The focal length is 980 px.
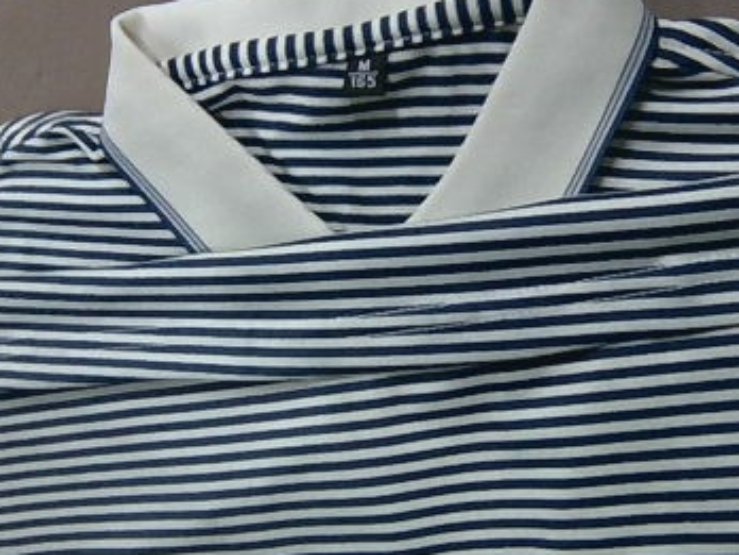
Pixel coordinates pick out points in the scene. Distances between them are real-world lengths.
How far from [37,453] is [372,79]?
0.184 m

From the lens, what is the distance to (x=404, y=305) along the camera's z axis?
297mm

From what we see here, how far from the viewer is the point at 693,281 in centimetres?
26.4

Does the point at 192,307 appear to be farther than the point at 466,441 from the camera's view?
Yes

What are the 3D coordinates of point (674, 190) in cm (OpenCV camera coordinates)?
(8.3, -2.4, 26.2)

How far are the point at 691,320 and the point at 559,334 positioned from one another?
3.7 cm

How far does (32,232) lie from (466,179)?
16.7 centimetres

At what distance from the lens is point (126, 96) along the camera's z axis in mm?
351

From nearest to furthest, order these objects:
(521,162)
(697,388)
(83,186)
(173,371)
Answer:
(697,388), (521,162), (173,371), (83,186)

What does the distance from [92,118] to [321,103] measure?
0.292ft

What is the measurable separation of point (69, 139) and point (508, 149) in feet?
0.536

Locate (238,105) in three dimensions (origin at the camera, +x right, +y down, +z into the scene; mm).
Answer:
(-43, -57, 337)

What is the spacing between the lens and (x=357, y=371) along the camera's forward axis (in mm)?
306

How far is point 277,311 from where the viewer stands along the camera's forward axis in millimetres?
315

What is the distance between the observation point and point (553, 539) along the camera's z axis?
11.30 inches

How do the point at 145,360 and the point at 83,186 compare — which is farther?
the point at 83,186

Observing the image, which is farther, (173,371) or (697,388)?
(173,371)

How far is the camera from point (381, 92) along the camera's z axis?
315 millimetres

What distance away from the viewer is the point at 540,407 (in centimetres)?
28.9

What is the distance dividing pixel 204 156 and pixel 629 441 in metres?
0.167

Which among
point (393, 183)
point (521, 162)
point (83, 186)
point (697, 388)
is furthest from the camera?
point (83, 186)

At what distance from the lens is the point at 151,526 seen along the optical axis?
0.343 m

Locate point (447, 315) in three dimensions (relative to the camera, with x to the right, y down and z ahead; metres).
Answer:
(0.023, 0.011, 0.291)
